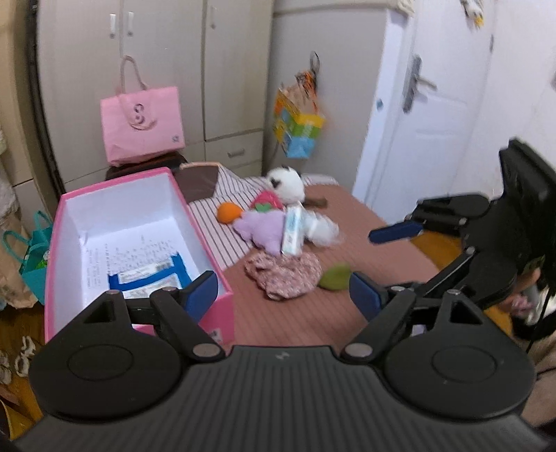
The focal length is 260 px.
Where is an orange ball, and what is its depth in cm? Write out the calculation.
Position in the image: (228, 212)
Edge pixels: (222, 223), (234, 203)
Apparent span = √((234 − 222)² + (223 − 203)²) = 23 px
Real span ≈ 4.3 cm
Distance = focal length × real span / apparent span = 260 × 4.3 / 23 = 48.6 cm
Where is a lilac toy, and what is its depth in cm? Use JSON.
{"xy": [261, 228], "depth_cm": 43.1}
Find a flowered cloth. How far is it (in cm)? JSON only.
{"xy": [283, 274], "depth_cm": 34.3}
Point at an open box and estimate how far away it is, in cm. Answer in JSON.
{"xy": [138, 222], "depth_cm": 43.2}
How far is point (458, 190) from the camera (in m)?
1.385
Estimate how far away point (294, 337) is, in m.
0.313
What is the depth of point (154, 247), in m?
0.405
